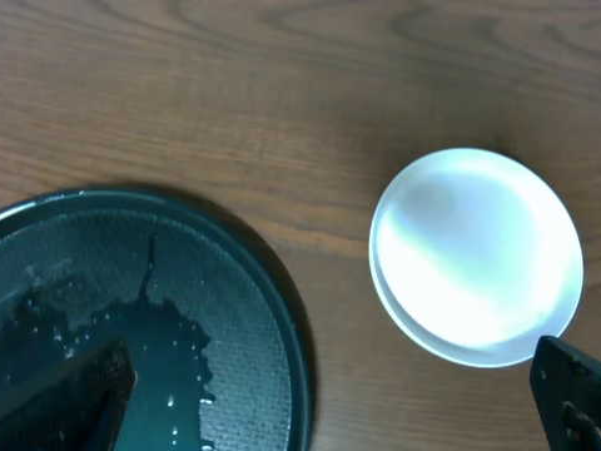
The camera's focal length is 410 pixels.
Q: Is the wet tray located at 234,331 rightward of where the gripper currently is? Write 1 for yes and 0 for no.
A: 0
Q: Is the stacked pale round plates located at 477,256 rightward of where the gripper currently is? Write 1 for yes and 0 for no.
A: 1
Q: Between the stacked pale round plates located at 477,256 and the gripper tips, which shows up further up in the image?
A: In the image, the stacked pale round plates located at 477,256 appears further up.
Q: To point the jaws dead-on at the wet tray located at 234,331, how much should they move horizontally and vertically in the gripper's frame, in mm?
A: To center the wet tray located at 234,331 on the tool axis, the gripper moves 76 mm to the left and 151 mm down.
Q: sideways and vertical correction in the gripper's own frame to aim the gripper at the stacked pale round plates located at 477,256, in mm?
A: Go 134 mm to the right and 104 mm down.
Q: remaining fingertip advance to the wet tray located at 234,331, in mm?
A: The wet tray located at 234,331: 199 mm.
